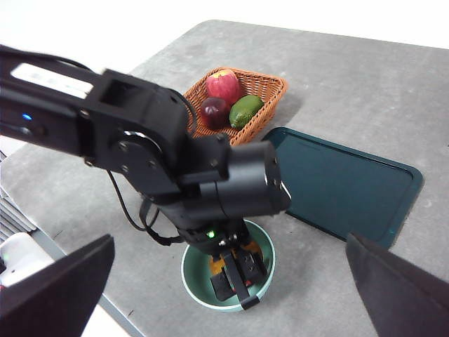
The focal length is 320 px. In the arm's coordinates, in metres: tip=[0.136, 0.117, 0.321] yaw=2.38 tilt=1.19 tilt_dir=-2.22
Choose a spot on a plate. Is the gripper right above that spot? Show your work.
Plate: pixel (343, 185)
Where the gripper would land: below the image
Error right in the image ≈ 0.108 m
Error up in the image ≈ 0.269 m
Image right, in the arm's axes = (cos(yaw), sin(yaw)) = (cos(2.38), sin(2.38)) = (-0.724, 0.690)
Image up, in the arm's axes = (-sin(yaw), cos(yaw)) = (-0.690, -0.724)
Move = error right × image right + error up × image up = 0.108 × (-0.724, 0.690) + 0.269 × (-0.690, -0.724) = (-0.264, -0.120) m
New position = tip + move = (0.136, 0.117) + (-0.264, -0.120) = (-0.128, -0.003) m
Length of the move = √((-0.264)² + (-0.120)²) = 0.290 m
Lined up (within 0.02 m)? 0.290 ≥ 0.02, so no
